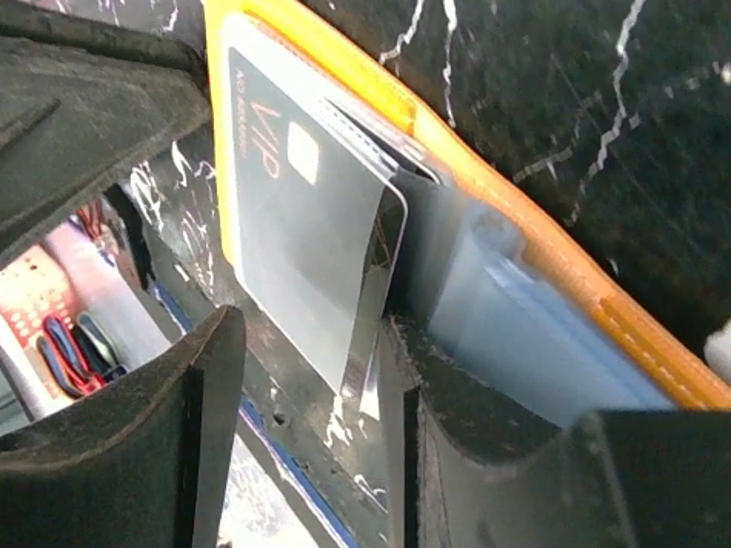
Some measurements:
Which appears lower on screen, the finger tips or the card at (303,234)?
the finger tips
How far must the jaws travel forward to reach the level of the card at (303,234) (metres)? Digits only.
0.014
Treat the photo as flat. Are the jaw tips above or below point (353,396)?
above
